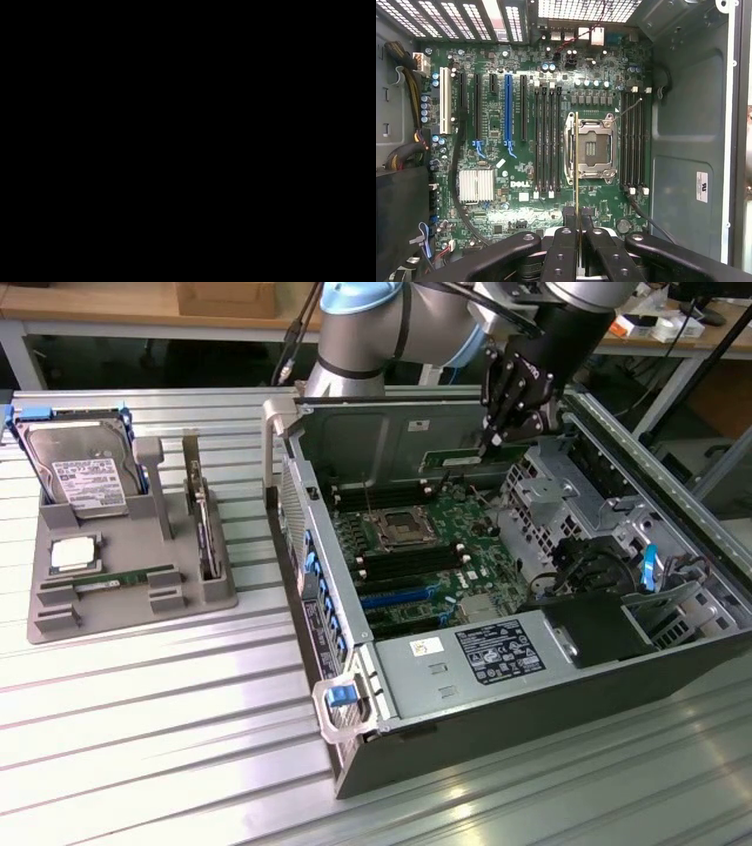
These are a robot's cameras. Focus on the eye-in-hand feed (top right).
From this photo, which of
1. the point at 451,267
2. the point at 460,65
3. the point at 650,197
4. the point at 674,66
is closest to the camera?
the point at 451,267

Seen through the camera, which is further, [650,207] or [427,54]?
[650,207]

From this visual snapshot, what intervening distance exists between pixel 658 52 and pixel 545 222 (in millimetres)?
291

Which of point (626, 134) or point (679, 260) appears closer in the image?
point (679, 260)

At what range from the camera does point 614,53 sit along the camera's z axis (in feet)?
1.097

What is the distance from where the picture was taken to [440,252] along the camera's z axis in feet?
1.023

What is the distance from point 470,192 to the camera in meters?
0.313

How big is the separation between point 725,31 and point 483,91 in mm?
280

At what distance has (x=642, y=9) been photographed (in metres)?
0.255

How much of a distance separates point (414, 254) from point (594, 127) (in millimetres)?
275

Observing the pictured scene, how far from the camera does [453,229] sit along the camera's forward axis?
31.8cm

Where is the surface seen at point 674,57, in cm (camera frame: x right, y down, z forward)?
(14.0, -11.0, 29.0)

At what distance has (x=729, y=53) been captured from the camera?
193 millimetres

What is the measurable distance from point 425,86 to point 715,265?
0.350m

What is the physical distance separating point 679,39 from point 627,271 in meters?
0.281

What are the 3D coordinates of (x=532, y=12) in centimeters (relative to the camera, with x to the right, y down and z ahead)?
(-3.6, -15.0, 26.2)

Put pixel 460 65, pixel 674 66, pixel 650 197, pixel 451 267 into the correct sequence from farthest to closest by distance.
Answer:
pixel 650 197, pixel 460 65, pixel 674 66, pixel 451 267

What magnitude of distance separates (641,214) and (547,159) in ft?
0.477

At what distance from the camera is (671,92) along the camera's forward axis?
0.301 meters

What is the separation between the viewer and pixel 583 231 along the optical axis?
119mm

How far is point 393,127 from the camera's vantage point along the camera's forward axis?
262 millimetres

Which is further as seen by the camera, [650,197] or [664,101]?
[650,197]

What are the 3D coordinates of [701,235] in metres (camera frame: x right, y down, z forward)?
(0.146, 0.097, 0.242)
